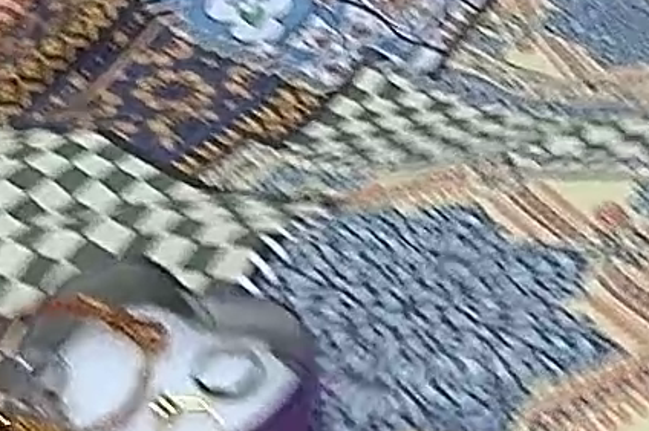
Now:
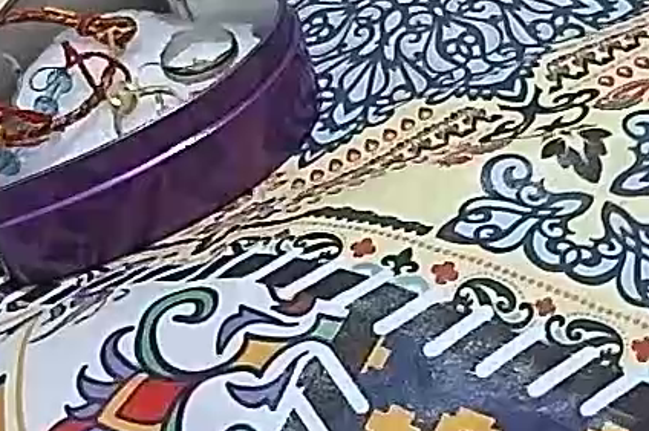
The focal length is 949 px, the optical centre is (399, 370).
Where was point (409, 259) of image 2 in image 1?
out of view
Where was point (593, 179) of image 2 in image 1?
out of view
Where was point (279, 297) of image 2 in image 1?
out of view
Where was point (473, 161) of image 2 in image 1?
out of view
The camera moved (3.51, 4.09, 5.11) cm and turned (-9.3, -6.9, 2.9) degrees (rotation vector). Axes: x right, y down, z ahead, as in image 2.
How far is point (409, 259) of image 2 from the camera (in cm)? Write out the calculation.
Same point in image 1: out of view, so can't triangulate
Depth by eye ≈ 18.1 cm
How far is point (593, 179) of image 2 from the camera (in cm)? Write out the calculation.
Same point in image 1: out of view, so can't triangulate
Depth by eye ≈ 19.0 cm
